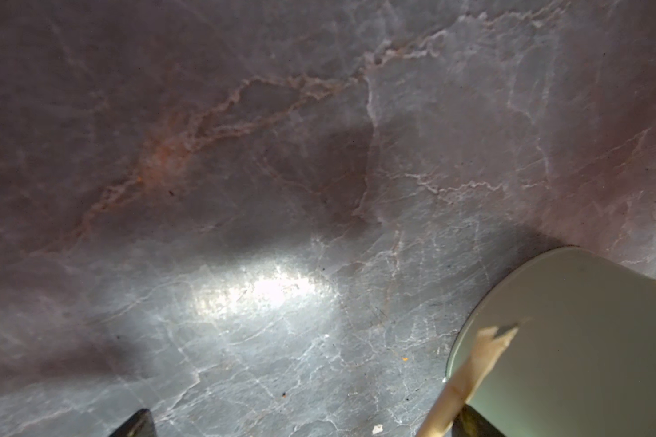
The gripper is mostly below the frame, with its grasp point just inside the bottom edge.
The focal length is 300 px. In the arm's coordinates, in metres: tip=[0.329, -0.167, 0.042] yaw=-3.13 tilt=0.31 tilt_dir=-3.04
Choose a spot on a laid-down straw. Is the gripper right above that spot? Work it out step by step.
Laid-down straw: at (447, 412)
Spot straight below the gripper: (281, 354)
Error right in the image ≈ 0.042 m
Error up in the image ≈ 0.007 m (measured in the arm's xy plane; from this camera angle, the point appears below the landing spot)
Image right, in the arm's axes = (cos(yaw), sin(yaw)) = (cos(-3.13), sin(-3.13)) = (-1.000, -0.012)
Image up, in the arm's axes = (-sin(yaw), cos(yaw)) = (0.012, -1.000)
Move = error right × image right + error up × image up = 0.042 × (-1.000, -0.012) + 0.007 × (0.012, -1.000) = (-0.042, -0.008) m
Goal = tip + move = (0.329, -0.167) + (-0.042, -0.008) = (0.287, -0.175) m
Distance to move = √((-0.042)² + (-0.008)²) = 0.043 m
Lined up (within 0.02 m)? 0.043 ≥ 0.02, so no
